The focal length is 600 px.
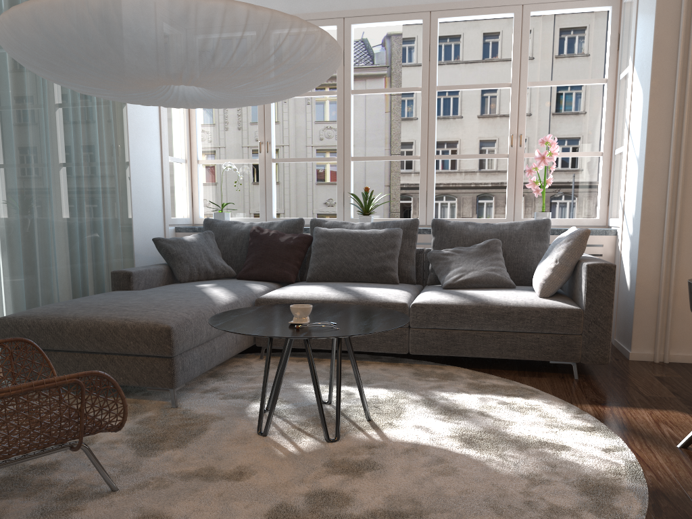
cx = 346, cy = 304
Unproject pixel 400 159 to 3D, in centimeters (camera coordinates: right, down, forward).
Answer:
(44, -118, 486)

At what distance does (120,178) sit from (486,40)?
57.6 m

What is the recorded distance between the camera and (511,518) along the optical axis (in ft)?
5.85

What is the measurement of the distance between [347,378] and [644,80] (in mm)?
2581

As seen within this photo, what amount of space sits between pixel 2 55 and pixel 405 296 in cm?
258

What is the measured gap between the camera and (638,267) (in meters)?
3.70

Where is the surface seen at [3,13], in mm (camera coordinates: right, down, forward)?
(-1259, -1067, 2194)

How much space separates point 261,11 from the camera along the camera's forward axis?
7.03 feet

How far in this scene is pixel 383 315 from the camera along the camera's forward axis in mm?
2601

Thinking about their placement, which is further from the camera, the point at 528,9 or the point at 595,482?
the point at 528,9

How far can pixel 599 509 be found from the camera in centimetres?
184

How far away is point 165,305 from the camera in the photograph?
3.12 meters

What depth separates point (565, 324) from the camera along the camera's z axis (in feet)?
10.8

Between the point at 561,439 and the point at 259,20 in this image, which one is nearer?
the point at 259,20

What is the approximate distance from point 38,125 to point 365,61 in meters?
59.5

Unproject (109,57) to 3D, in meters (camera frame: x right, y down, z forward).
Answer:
(-0.88, -0.92, 2.23)

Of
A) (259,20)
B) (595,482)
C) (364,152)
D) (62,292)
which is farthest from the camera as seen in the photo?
(364,152)

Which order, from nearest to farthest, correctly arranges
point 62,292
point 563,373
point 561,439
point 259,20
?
point 259,20, point 561,439, point 563,373, point 62,292

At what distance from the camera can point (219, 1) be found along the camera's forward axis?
2.06 meters

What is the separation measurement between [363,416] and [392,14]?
3.45 metres

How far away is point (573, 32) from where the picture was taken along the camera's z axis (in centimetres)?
5167

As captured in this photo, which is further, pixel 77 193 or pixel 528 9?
pixel 528 9

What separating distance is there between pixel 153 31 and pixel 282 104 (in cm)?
6298
